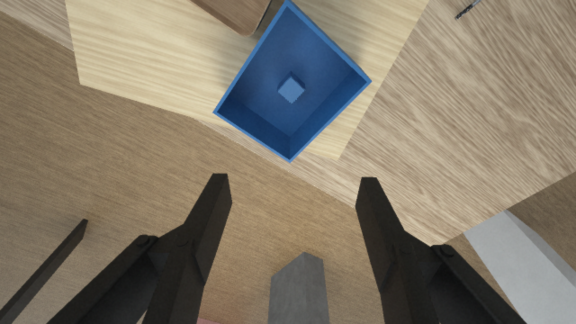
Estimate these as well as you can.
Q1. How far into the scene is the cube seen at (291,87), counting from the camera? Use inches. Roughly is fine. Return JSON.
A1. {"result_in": 15}

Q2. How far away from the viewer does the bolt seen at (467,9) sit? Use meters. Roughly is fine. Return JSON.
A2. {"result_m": 0.34}

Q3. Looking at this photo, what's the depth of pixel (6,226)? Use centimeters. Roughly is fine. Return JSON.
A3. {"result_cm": 168}

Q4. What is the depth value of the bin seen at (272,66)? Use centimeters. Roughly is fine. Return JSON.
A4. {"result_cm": 39}

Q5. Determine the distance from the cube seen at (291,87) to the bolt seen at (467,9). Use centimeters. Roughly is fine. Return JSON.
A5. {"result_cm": 27}

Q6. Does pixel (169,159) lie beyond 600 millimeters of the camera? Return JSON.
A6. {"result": true}

